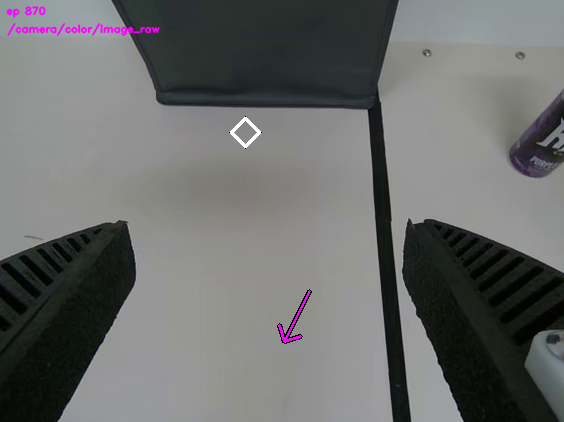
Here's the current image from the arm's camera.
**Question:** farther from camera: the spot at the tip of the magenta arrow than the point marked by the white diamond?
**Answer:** No.

